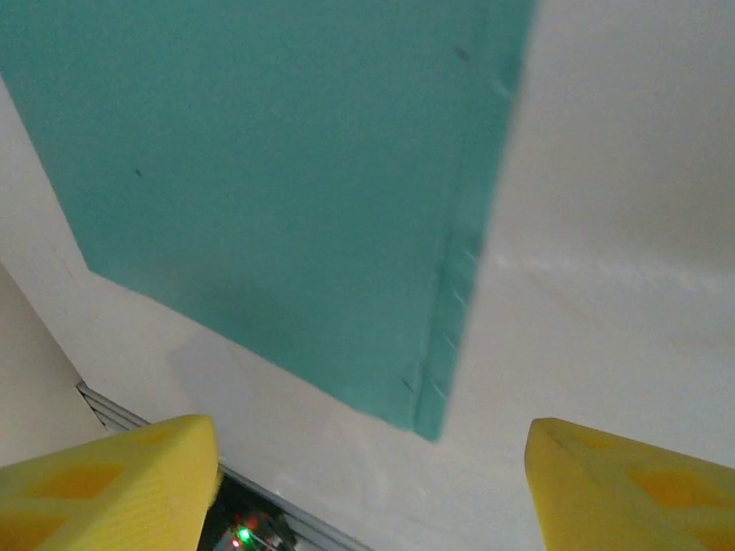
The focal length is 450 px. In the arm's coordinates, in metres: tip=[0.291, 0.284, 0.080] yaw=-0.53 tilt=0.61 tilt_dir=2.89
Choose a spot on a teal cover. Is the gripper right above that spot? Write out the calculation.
Teal cover: at (273, 167)
Going straight down, the gripper lands at: (488, 284)
Gap right in the picture ≈ -0.084 m
Gap up in the picture ≈ 0.018 m
Picture right, in the arm's axes = (cos(yaw), sin(yaw)) = (cos(-0.53), sin(-0.53)) = (0.863, -0.506)
Picture up, in the arm's axes = (-sin(yaw), cos(yaw)) = (0.506, 0.863)
Move = gap right · picture right + gap up · picture up = -0.084 · (0.863, -0.506) + 0.018 · (0.506, 0.863) = (-0.063, 0.058) m
New position = tip + move = (0.291, 0.284) + (-0.063, 0.058) = (0.228, 0.342) m
Length of the move = √((-0.063)² + 0.058²) = 0.086 m
Lined up (within 0.02 m)? 0.086 ≥ 0.02, so no
